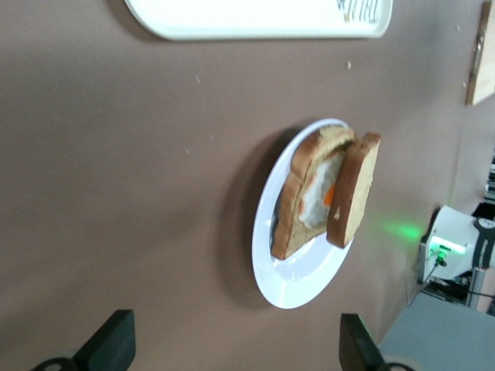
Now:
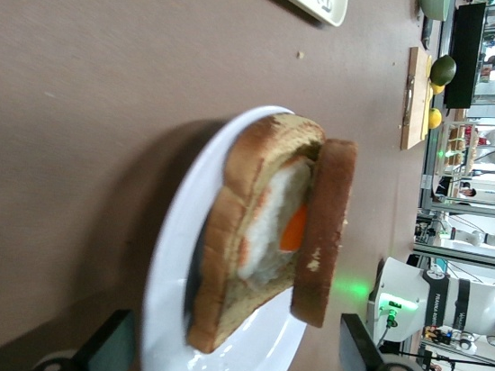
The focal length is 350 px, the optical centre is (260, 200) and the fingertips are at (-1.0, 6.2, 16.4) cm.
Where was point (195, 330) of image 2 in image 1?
[275, 247]
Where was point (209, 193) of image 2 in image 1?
[284, 175]
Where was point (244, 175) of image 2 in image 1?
[301, 168]
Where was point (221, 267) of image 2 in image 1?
[289, 215]
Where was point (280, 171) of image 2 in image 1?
[322, 163]
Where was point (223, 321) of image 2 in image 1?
[290, 244]
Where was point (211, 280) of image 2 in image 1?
[284, 221]
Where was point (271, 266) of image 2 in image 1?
[319, 214]
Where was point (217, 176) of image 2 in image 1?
[287, 168]
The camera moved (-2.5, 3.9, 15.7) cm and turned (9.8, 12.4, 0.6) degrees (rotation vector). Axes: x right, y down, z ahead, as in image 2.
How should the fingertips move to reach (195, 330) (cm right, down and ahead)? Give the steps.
In image 1: (275, 247)
Lens distortion: small, but there's too little parallax to triangulate reliably
Depth ≈ 20.5 cm
Right of the camera = (x − centre x) × depth / focal length = (195 − 260) × 20.5 / 350 = -3.8 cm
Down from the camera = (y − centre y) × depth / focal length = (330 − 200) × 20.5 / 350 = 7.6 cm
From the fingertips = (right, down, depth) − fingertips = (-3.8, 7.6, 20.5) − (-1.0, 6.2, 16.4) = (-2.8, 1.4, 4.1) cm
Between the fingers? no
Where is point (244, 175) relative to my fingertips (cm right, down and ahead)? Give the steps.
In image 1: (301, 168)
Lens distortion: small
Corrected for the turn = (301, 168) rotated by (-9.8, -12.4, -0.6) degrees = (225, 228)
Parallax in y = 228 − 175 = 53 px
Pixels from centre = 228 − 200 = 28 px
Depth = (focal length × move down − pixels from centre × move ahead) / parallax = (350 × 3.9 − 28 × 15.7) / 53 = (1365 − 439.6) / 53 = 925.4 / 53 = 17.5 cm
Right of the camera = (x − centre x) × depth / focal length = (244 − 260) × 17.5 / 350 = -0.8 cm
Down from the camera = (y − centre y) × depth / focal length = (175 − 200) × 17.5 / 350 = -1.2 cm
From the fingertips = (right, down, depth) − fingertips = (-0.8, -1.2, 17.5) − (-1.0, 6.2, 16.4) = (0.2, -7.4, 1.1) cm
Between the fingers? no
